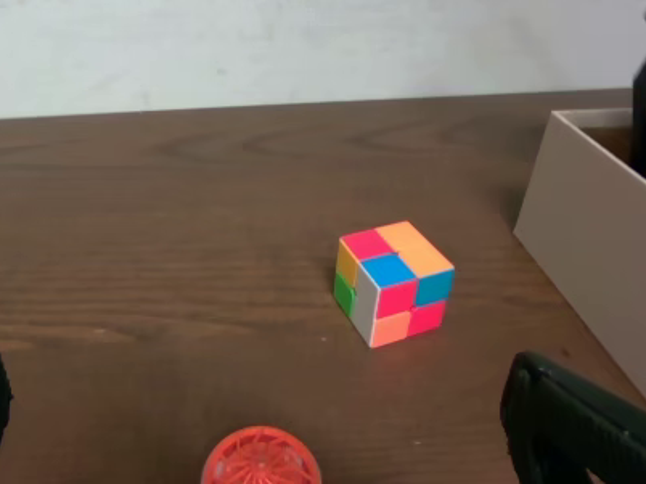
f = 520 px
For a viewer looking at a mirror reflection of this photo, which item sits on the left-hand side, the orange round toy or the multicoloured cube @ column 394, row 274?
The multicoloured cube
To tow the multicoloured cube @ column 394, row 274 farther from the orange round toy, which way should the robot drag it, right or left?
Right
